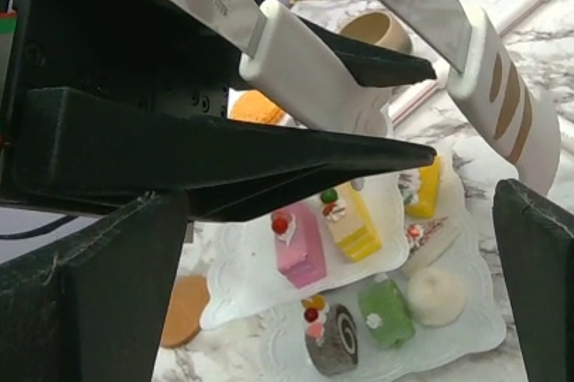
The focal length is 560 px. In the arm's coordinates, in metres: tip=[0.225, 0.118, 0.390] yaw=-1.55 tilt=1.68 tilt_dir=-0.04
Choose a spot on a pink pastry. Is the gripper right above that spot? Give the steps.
Pink pastry: at (299, 256)
Going straight down, the gripper lands: below the image
Gap right in the image ≈ -0.150 m
Gap up in the image ≈ 0.149 m
Image right, in the arm's axes = (cos(yaw), sin(yaw)) = (cos(-1.55), sin(-1.55)) = (0.021, -1.000)
Image up, in the arm's axes = (-sin(yaw), cos(yaw)) = (1.000, 0.021)
Move = gap right × image right + gap up × image up = -0.150 × (0.021, -1.000) + 0.149 × (1.000, 0.021) = (0.146, 0.153) m
Target = tip + move = (0.225, 0.118) + (0.146, 0.153) = (0.371, 0.271) m
Length of the move = √(0.146² + 0.153²) = 0.211 m
Lined up (within 0.02 m)? 0.211 ≥ 0.02, so no
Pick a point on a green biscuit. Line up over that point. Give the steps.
Green biscuit: at (381, 299)
Going straight down, the gripper lands: below the image
Gap right in the image ≈ -0.132 m
Gap up in the image ≈ 0.166 m
Image right, in the arm's axes = (cos(yaw), sin(yaw)) = (cos(-1.55), sin(-1.55)) = (0.021, -1.000)
Image up, in the arm's axes = (-sin(yaw), cos(yaw)) = (1.000, 0.021)
Move = gap right × image right + gap up × image up = -0.132 × (0.021, -1.000) + 0.166 × (1.000, 0.021) = (0.163, 0.135) m
Target = tip + move = (0.225, 0.118) + (0.163, 0.135) = (0.388, 0.253) m
Length of the move = √(0.163² + 0.135²) = 0.212 m
Lined up before moving (within 0.02 m)? 0.212 ≥ 0.02, so no
